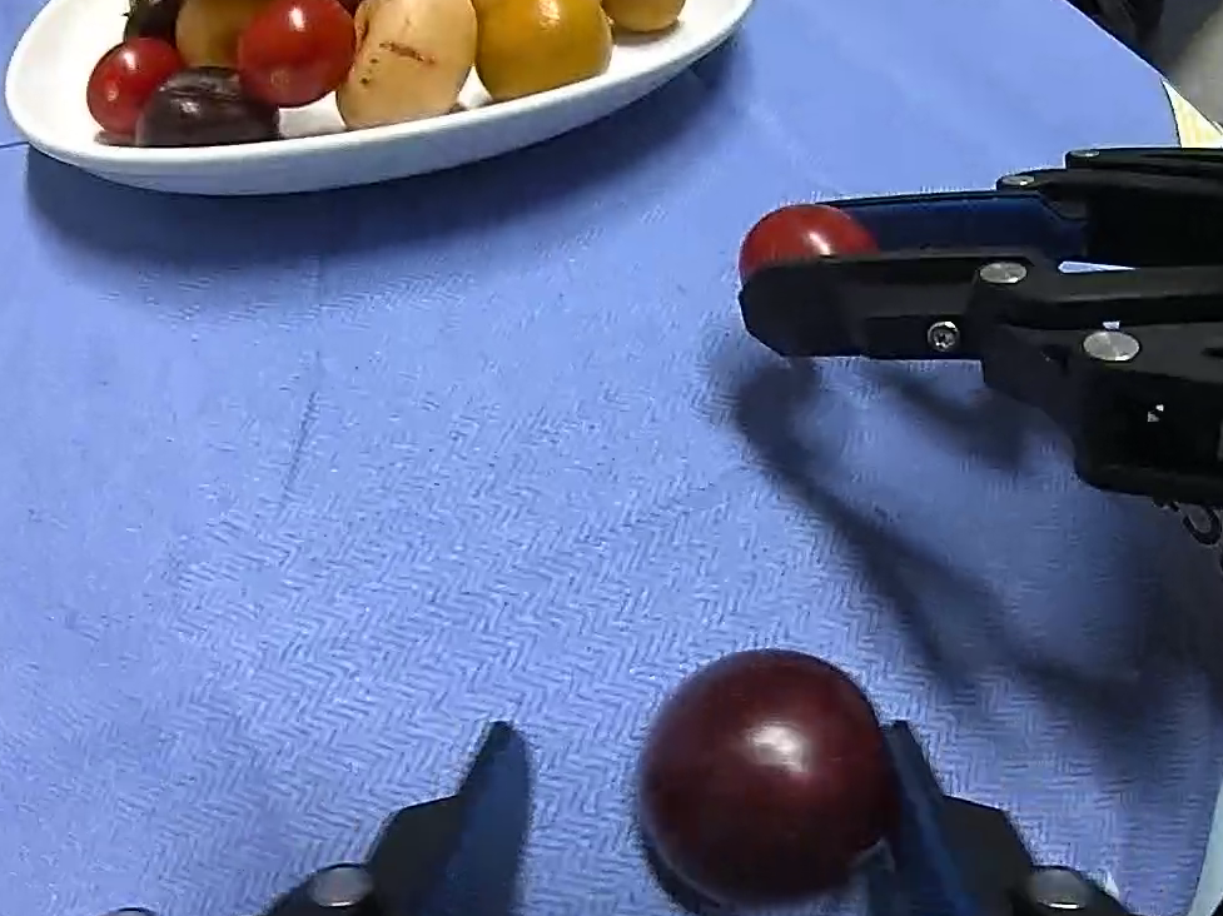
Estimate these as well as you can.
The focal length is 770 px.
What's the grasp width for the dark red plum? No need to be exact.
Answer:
roughly 4 centimeters
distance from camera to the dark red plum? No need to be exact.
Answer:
roughly 10 centimeters
